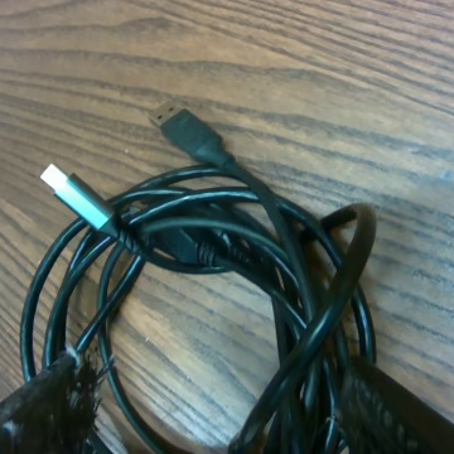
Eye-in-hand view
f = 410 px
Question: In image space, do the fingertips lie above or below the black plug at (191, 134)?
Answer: below

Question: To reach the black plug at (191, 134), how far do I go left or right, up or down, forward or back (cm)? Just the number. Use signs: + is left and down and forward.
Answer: 1.4, -3.3, 10.5

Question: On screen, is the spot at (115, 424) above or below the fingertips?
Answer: below

